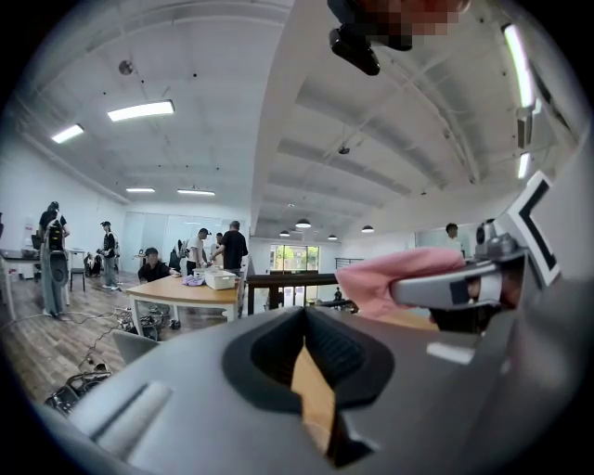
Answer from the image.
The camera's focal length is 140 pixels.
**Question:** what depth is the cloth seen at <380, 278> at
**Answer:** Roughly 0.129 metres from the viewpoint.

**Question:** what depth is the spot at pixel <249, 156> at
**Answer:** Roughly 3.485 metres from the viewpoint.

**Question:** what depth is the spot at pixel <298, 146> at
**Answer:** Roughly 3.268 metres from the viewpoint.

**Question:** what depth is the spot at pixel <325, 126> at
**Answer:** Roughly 2.563 metres from the viewpoint.

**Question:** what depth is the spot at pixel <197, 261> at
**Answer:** Roughly 2.593 metres from the viewpoint.

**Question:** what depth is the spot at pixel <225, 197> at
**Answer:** Roughly 4.899 metres from the viewpoint.

